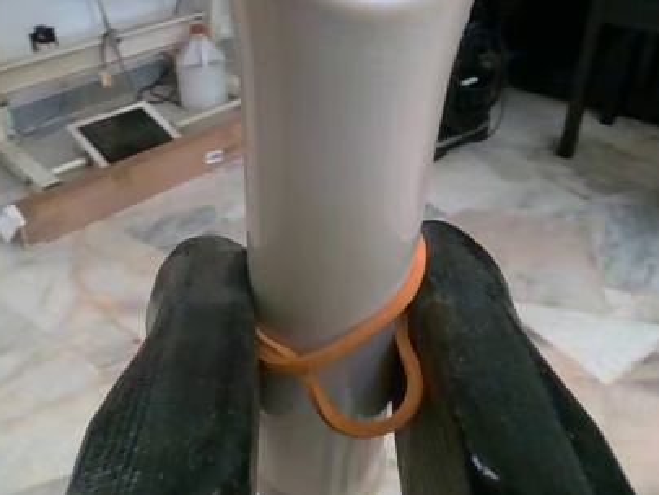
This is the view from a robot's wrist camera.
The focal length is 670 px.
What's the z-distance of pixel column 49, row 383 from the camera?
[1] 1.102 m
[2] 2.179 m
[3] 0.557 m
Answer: [1]
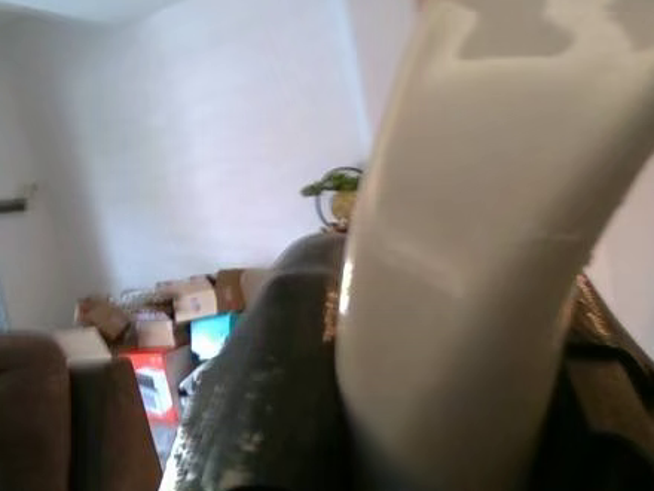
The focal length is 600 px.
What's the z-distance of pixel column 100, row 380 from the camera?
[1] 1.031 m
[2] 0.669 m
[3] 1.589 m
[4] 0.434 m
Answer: [1]
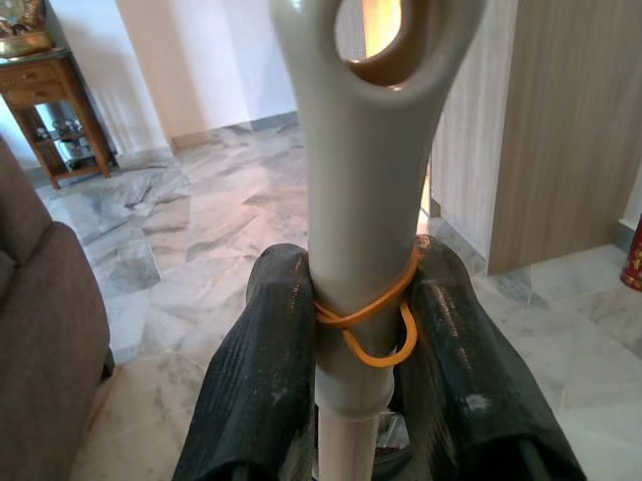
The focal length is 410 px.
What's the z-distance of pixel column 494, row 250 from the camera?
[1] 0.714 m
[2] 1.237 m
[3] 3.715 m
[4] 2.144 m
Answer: [2]
